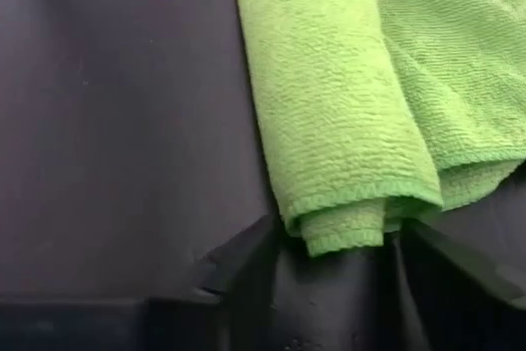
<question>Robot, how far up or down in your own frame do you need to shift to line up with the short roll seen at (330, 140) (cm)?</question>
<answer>Up 3.0 centimeters.</answer>
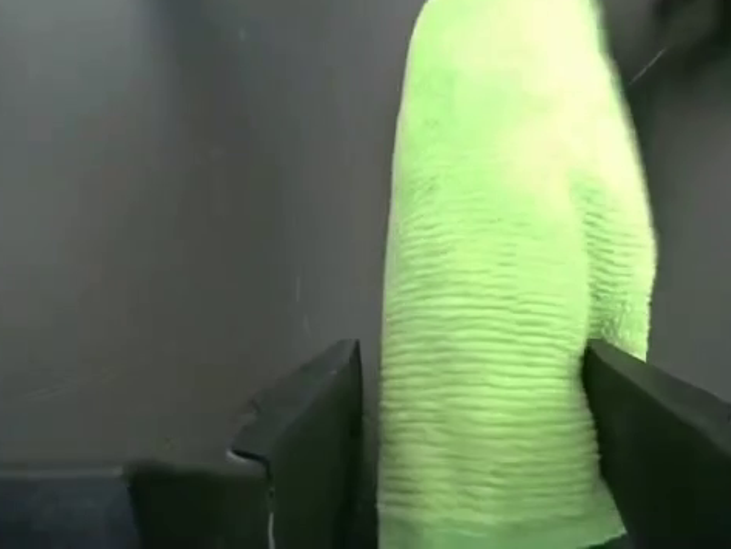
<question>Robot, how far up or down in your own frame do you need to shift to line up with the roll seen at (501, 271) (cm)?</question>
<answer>Up 2.1 centimeters.</answer>
